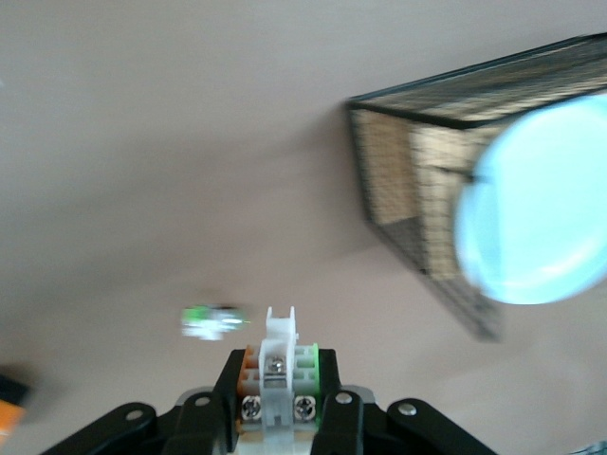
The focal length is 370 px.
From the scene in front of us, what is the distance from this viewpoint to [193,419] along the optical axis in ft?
0.35

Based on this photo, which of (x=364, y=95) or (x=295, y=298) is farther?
(x=295, y=298)

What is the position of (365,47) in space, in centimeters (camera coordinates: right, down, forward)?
(6.4, -19.9, 39.6)

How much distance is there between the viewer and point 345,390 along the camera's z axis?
4.77 inches

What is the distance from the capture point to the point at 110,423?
105mm

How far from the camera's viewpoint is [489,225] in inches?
12.03

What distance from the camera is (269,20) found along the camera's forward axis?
368 millimetres

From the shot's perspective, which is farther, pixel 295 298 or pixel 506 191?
pixel 295 298

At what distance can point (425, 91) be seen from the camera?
369mm

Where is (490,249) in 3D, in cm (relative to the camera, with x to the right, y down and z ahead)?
(15.9, 1.6, 31.6)

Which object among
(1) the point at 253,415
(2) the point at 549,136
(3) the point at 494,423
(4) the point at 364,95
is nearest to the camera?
(1) the point at 253,415

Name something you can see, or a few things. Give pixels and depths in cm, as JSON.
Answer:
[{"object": "white-bodied switch", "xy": [276, 366], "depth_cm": 12.8}]

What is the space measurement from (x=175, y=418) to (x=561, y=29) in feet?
1.81

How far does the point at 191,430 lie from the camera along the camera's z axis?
0.317ft

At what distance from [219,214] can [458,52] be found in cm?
33.4

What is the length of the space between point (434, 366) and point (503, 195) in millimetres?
401

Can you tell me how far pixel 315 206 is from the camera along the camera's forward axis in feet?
1.49

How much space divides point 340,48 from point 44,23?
28.3cm
